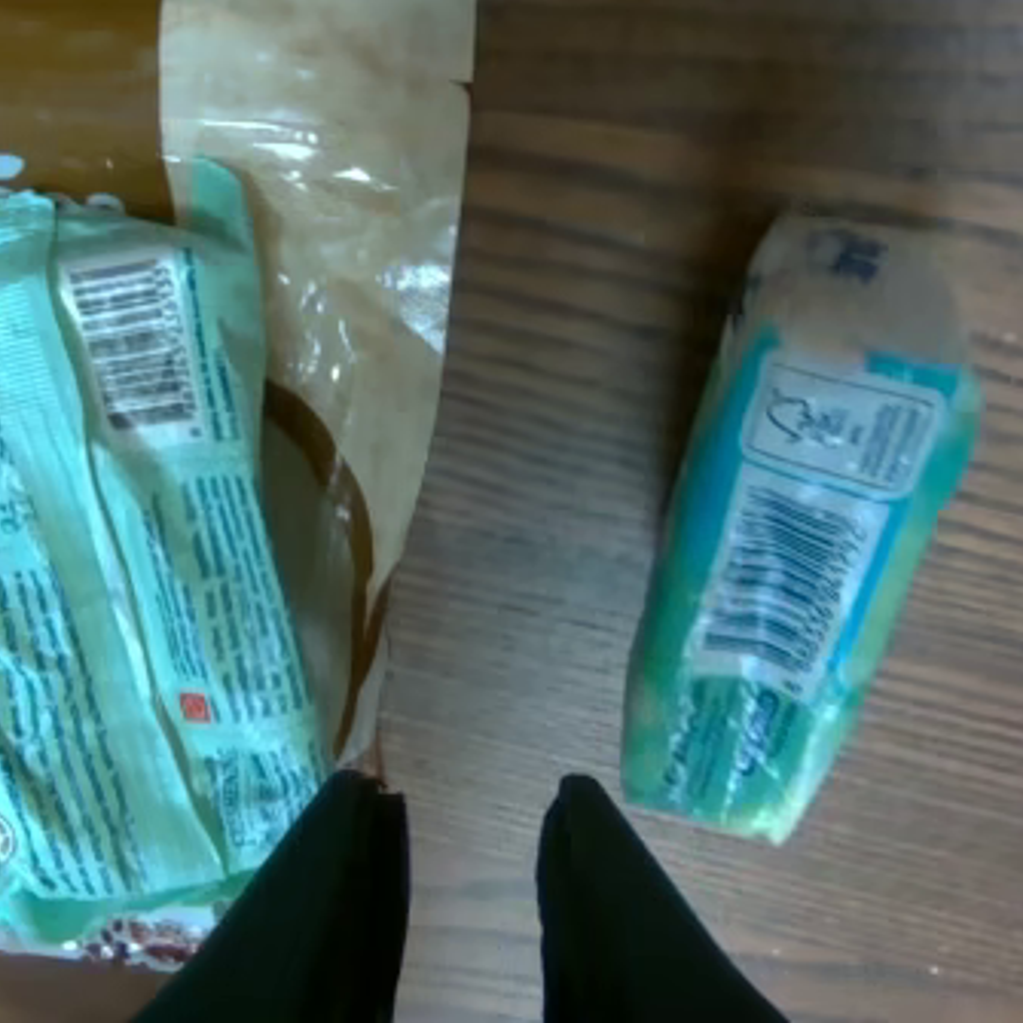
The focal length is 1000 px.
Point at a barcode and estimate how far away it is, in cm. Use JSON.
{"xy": [126, 291], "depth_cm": 14.0}
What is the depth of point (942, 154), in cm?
13.6
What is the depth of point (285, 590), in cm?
15.7
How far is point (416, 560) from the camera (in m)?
0.189
